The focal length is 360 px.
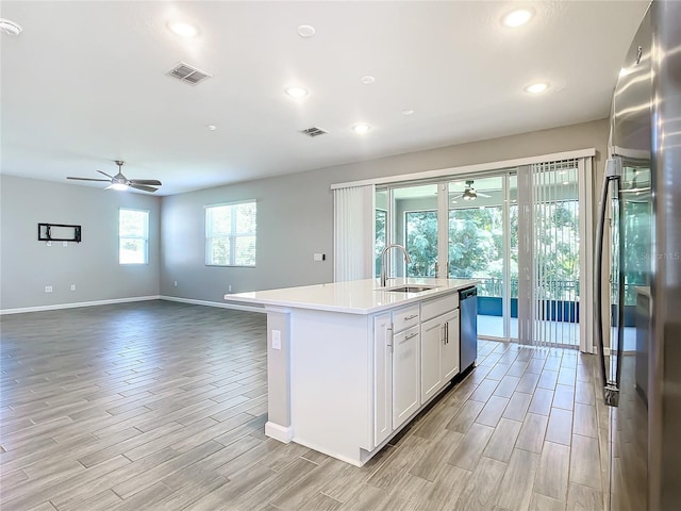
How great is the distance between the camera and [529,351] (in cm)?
433

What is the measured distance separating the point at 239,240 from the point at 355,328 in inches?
252

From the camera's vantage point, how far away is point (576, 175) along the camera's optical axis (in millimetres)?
4316

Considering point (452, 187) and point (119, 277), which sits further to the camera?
point (119, 277)

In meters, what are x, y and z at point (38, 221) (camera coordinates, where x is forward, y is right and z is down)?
(7.47, -6.19, -0.69)

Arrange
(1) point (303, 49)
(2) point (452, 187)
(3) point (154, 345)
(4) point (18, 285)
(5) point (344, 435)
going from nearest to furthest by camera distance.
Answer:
(5) point (344, 435)
(1) point (303, 49)
(3) point (154, 345)
(2) point (452, 187)
(4) point (18, 285)

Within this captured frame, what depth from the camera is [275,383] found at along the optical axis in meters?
2.34

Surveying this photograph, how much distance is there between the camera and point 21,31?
2.45m

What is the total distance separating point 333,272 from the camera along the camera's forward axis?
6.36 m

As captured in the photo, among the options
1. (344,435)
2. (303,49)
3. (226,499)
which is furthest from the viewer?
(303,49)

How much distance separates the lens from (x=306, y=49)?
2.68m

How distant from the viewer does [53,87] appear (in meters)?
3.28

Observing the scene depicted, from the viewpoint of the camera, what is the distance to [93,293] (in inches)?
329

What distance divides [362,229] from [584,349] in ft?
11.1

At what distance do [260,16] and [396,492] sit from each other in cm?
284

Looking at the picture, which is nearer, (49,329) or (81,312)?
(49,329)

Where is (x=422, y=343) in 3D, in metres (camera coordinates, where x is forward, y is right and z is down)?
(2.57, 0.58, 0.62)

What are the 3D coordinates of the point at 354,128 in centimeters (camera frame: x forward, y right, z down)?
(445, 18, -155)

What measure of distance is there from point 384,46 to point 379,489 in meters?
2.83

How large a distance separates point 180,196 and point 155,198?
88cm

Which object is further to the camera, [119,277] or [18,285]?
[119,277]

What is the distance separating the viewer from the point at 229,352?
14.1 feet

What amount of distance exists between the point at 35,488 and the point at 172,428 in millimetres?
750
